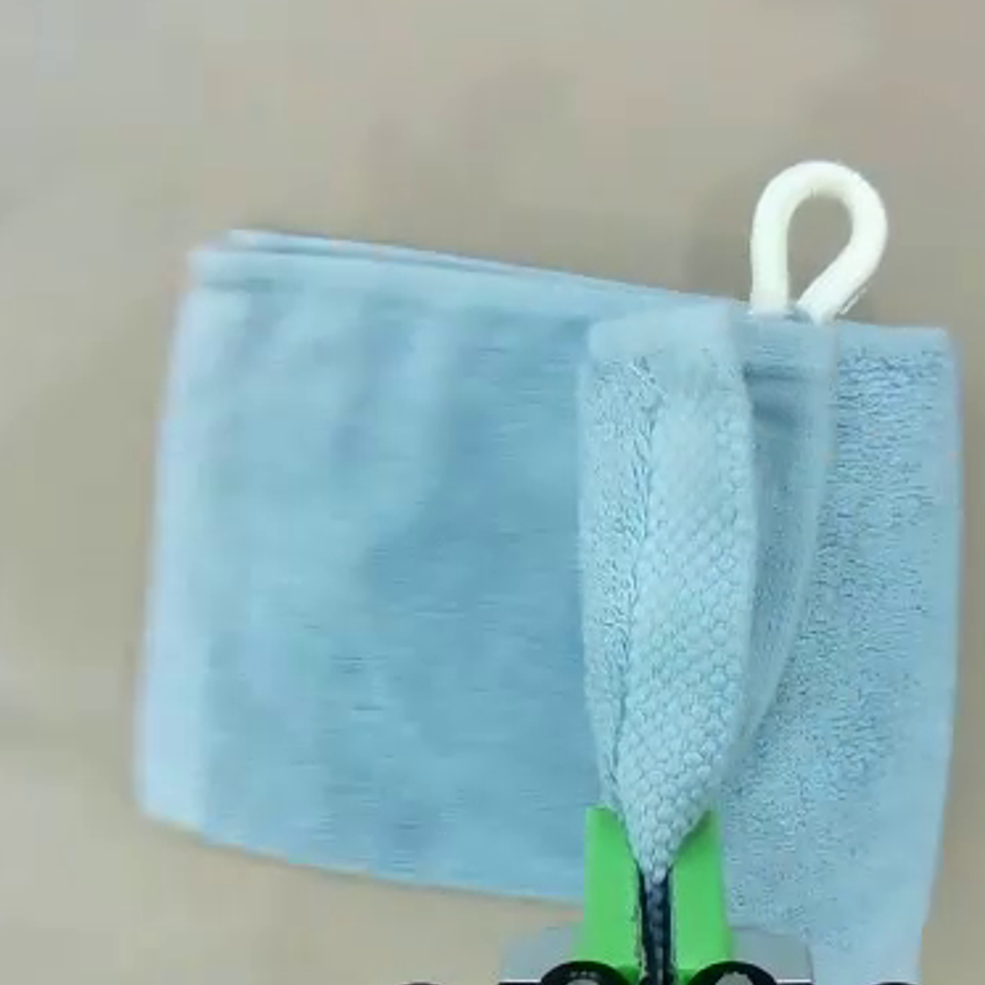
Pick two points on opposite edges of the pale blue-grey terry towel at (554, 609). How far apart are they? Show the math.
Physical span ≈ 17.0 cm
Opposite edges: (511, 890), (604, 284)
Apparent span = √((604 − 511)² + (890 − 284)²) = 613 px
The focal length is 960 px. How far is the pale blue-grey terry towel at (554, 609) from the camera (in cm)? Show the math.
Distance from the camera = focal length × physical span ÷ apparent span = 960 × 17.0 ÷ 613 = 26.6 cm
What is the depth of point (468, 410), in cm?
24.3
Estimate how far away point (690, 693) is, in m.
0.129
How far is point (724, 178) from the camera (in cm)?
23.0
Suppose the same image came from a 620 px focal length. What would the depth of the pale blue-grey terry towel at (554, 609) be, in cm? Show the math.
Distance from the camera = focal length × physical span ÷ apparent span = 620 × 17.0 ÷ 613 = 17.2 cm
